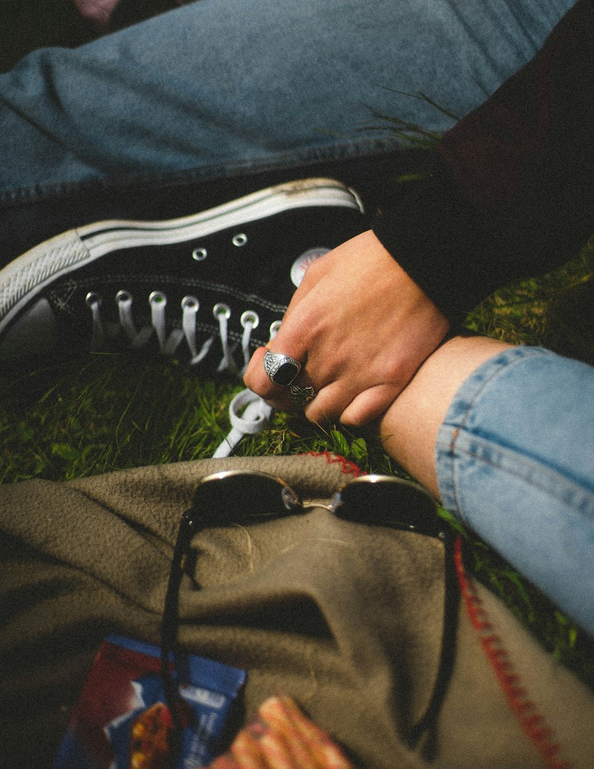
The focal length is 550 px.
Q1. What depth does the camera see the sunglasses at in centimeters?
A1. Maybe 29.5 centimeters.

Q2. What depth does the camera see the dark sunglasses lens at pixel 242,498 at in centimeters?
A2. Maybe 29.1 centimeters.

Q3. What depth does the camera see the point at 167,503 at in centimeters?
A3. Maybe 30.9 centimeters.

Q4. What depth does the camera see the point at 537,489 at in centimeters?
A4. Maybe 21.9 centimeters.

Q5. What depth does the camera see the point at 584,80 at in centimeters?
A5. Maybe 23.3 centimeters.

